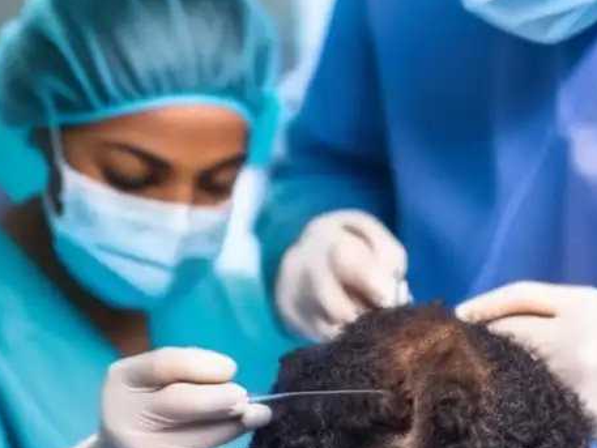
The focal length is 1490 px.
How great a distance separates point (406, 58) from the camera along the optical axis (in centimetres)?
138

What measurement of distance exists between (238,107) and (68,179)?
0.16m

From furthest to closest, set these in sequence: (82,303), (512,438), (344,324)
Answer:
(82,303) > (344,324) > (512,438)

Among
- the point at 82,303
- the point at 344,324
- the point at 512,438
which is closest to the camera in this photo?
the point at 512,438

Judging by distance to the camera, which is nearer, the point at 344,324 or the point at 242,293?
the point at 344,324

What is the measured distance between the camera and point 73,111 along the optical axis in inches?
51.1

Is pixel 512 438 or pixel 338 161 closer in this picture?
pixel 512 438

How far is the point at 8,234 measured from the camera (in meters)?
1.35

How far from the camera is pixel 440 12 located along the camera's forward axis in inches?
53.5

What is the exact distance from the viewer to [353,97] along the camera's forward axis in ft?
4.80

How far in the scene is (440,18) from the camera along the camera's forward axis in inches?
53.5

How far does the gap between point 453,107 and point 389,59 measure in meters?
0.08

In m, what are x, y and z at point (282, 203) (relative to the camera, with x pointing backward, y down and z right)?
(-1.47, -0.02, -0.02)

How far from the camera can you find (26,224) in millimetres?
1358

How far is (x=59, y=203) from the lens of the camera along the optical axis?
1.31m

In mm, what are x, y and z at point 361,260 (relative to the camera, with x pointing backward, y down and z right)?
(-1274, 31, 54)

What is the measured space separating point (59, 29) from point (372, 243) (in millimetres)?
327

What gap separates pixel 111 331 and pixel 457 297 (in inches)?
12.3

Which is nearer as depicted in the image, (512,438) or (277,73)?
(512,438)

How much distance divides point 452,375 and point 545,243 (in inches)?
13.9

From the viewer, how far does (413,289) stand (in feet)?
4.48

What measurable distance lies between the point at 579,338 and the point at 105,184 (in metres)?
0.43

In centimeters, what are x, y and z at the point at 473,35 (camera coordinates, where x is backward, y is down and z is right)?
(-135, -17, 16)
